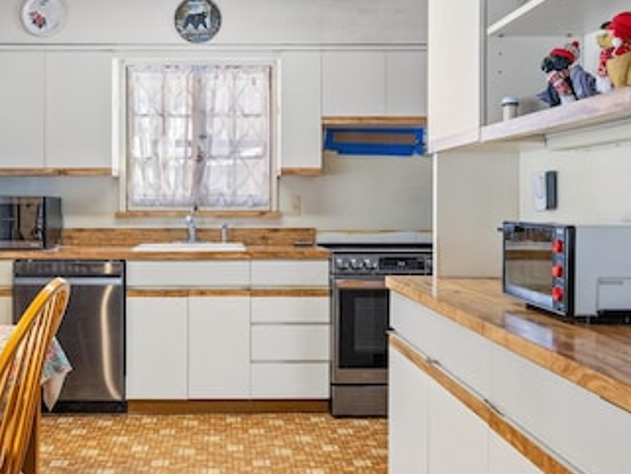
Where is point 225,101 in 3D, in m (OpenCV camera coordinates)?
(-0.55, -0.83, 4.42)

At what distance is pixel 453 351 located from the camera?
206 centimetres

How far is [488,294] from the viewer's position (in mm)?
2295

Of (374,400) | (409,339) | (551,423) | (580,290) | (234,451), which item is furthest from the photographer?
(374,400)

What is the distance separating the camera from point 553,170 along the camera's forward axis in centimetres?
252

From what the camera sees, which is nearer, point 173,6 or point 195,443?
point 195,443

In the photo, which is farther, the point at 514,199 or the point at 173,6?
the point at 173,6

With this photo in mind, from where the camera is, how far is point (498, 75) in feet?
7.74

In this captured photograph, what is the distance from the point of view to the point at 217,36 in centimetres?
418

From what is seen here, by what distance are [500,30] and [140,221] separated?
267 centimetres

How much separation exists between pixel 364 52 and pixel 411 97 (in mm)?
377

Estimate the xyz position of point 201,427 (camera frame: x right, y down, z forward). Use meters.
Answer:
(-0.57, 0.95, 3.67)

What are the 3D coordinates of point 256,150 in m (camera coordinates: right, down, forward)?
(-0.36, -0.53, 4.45)

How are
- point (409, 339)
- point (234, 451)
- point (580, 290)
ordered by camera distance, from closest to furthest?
point (580, 290) < point (409, 339) < point (234, 451)

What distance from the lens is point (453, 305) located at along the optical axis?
6.65 feet

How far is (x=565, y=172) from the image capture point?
8.08 ft

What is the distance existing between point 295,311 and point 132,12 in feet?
6.36

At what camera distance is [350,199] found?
14.9 ft

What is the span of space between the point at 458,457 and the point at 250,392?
2.06 meters

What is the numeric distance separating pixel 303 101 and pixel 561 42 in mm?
1991

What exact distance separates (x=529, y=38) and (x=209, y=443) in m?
2.23

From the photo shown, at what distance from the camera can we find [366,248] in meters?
3.97

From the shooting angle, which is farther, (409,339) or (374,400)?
(374,400)
